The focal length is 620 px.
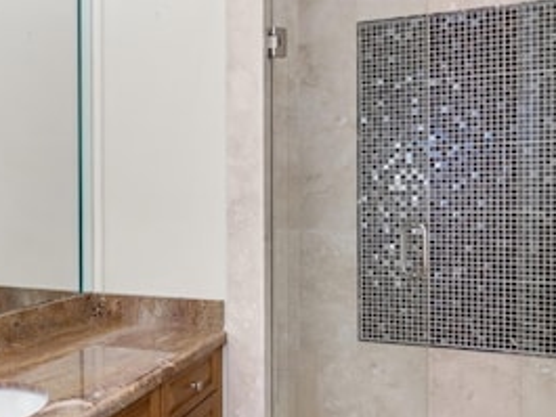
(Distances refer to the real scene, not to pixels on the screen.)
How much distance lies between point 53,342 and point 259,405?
70 cm

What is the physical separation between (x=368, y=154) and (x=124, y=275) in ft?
3.30

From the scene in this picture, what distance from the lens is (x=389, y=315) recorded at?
247 centimetres

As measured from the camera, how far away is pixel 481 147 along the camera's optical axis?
243cm

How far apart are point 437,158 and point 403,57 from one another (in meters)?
0.40

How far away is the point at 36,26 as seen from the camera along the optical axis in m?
2.01

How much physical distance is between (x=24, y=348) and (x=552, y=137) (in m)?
1.94

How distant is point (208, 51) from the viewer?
2052 mm

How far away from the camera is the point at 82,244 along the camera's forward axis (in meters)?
2.15

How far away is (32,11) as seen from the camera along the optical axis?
2.00 meters

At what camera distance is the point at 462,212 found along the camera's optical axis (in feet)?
8.07

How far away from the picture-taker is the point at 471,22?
8.30 ft

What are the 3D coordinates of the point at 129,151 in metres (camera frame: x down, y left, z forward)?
(-0.20, 0.54, 2.14)

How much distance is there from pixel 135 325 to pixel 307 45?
1.17 m

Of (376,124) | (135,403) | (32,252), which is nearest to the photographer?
(135,403)

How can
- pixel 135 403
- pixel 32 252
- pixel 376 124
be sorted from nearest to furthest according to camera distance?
pixel 135 403 → pixel 32 252 → pixel 376 124

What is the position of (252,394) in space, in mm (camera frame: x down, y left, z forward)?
(613, 95, 2040)

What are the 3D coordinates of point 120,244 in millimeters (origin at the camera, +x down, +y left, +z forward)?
(128, 571, 2148)

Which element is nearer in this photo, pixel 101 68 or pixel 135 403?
pixel 135 403

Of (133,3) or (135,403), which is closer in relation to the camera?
(135,403)

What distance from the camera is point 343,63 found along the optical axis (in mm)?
2377

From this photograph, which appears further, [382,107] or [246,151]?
[382,107]

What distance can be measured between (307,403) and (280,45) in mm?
1272
